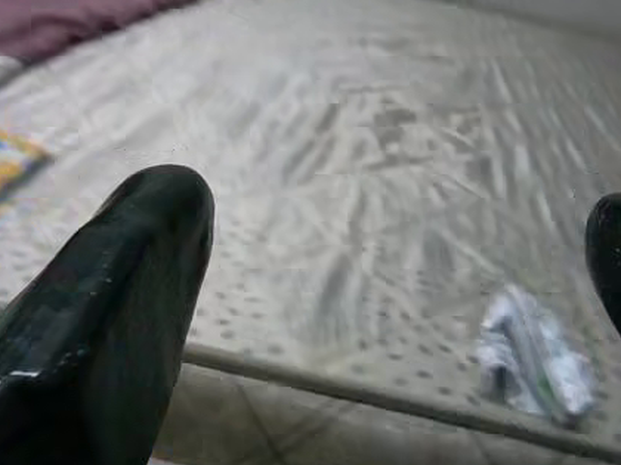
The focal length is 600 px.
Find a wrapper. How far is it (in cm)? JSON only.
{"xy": [533, 355], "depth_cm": 37.6}
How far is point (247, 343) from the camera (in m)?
0.376
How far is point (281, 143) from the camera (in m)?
0.624
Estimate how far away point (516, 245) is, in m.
0.533
